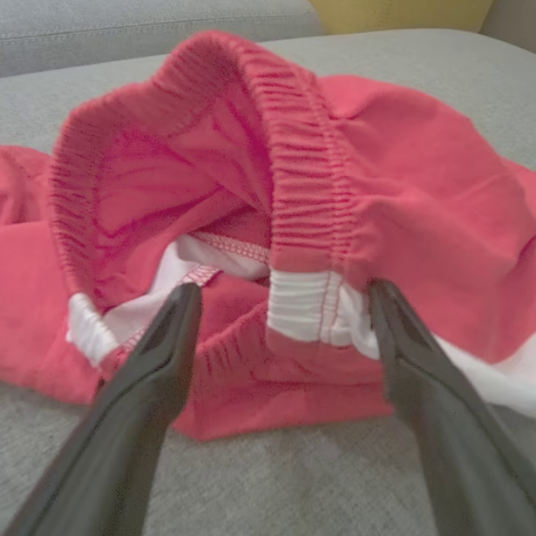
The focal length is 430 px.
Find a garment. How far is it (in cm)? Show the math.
Location: (237, 166)
Edge pixels: (258, 46), (258, 429)
Apparent size = 429 - 46 = 383 px
Actual size: about 11.0 cm
Depth = focal length * actual size / apparent size = 430 * 11.0 / 383 = 12.3 cm
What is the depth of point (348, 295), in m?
0.101
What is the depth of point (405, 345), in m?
0.081
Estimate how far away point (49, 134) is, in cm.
22.9
